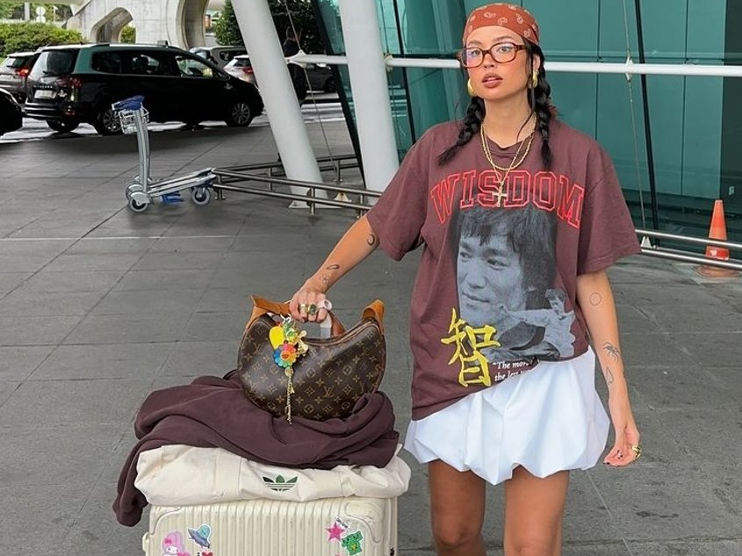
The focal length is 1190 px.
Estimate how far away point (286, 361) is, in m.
3.039
